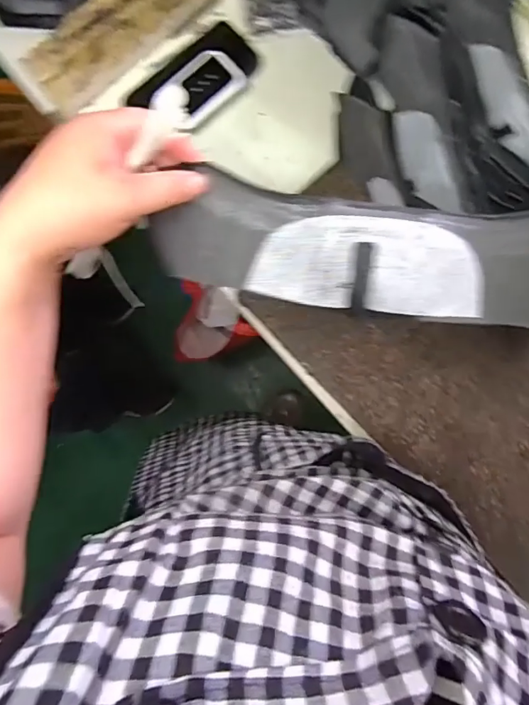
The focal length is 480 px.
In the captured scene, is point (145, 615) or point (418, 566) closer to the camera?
point (145, 615)

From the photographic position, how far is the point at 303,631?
0.672ft

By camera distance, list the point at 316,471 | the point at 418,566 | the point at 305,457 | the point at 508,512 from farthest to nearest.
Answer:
1. the point at 508,512
2. the point at 305,457
3. the point at 316,471
4. the point at 418,566

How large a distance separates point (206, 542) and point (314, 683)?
2.85 inches

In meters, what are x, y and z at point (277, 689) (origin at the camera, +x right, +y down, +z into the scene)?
(0.005, 0.125, 0.183)

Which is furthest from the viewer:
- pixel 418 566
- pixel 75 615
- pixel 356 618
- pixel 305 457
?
pixel 305 457

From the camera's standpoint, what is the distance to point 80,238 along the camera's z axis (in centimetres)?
28.6

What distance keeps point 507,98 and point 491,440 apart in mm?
336

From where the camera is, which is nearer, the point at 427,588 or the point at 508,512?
the point at 427,588

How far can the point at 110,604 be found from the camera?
19.2cm

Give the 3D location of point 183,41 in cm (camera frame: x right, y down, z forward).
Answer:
(-10.0, -39.1, 60.6)

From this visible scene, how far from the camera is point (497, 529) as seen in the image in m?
0.499

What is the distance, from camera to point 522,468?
50.1 centimetres

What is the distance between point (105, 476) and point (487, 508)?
936 mm

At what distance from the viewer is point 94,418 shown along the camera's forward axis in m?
1.400

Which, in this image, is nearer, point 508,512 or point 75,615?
point 75,615

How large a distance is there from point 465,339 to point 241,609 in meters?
0.405

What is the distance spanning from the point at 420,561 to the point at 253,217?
0.750ft

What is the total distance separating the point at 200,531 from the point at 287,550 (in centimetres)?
4.2

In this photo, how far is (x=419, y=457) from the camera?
51.4 cm

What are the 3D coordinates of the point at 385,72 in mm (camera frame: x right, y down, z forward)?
(128, -294, 493)

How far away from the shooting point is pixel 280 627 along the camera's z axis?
0.663 ft

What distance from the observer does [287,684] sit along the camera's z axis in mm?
186
